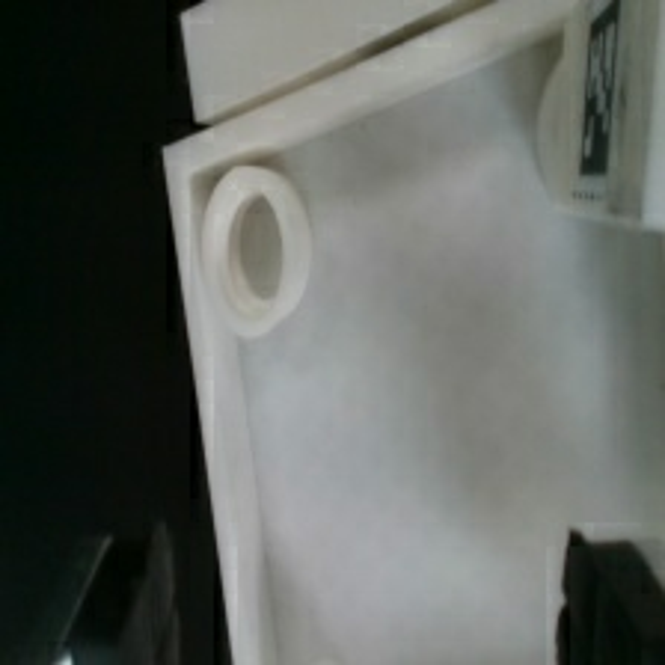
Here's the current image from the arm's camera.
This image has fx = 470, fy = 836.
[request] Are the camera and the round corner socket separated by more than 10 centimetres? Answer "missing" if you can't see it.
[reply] yes
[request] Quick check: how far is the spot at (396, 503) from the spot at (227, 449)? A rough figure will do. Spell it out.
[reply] six centimetres
